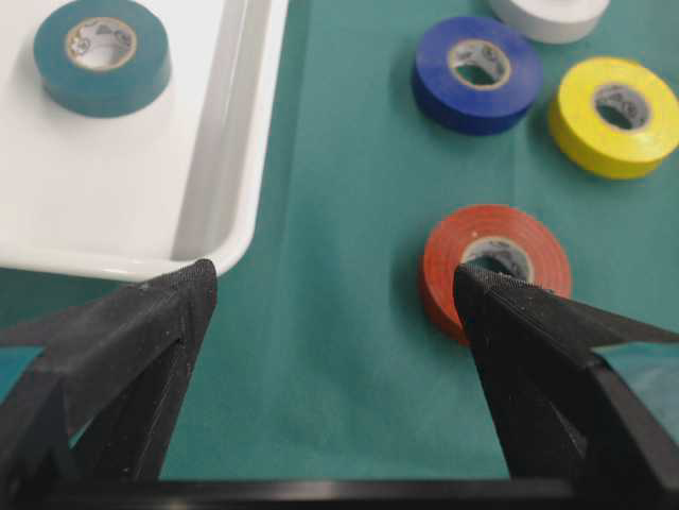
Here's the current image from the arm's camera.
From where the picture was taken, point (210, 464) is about 297 millimetres away.
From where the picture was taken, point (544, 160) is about 387 millimetres away.
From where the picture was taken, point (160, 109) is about 374 millimetres away.
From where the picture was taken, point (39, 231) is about 336 millimetres away.
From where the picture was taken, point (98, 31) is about 376 millimetres away.
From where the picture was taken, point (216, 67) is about 391 millimetres away.
